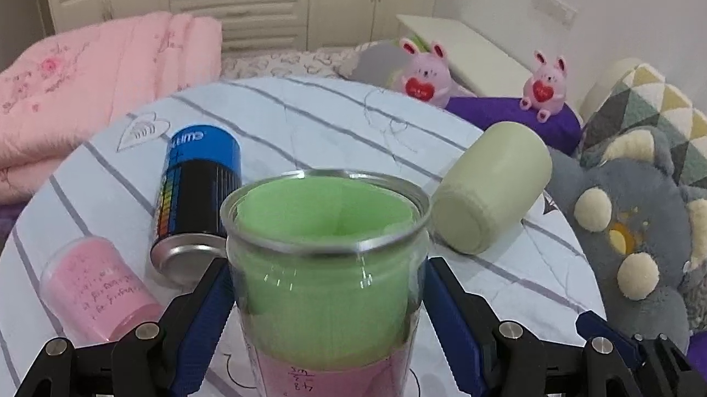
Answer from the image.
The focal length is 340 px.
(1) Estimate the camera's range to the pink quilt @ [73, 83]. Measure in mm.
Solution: 754 mm
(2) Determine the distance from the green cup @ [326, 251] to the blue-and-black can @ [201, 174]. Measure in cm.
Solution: 16.0 cm
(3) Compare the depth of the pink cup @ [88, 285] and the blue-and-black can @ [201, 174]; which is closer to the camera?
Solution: the pink cup
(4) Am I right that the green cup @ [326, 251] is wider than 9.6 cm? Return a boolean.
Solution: false
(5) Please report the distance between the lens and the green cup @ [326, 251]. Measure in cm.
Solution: 8.1 cm
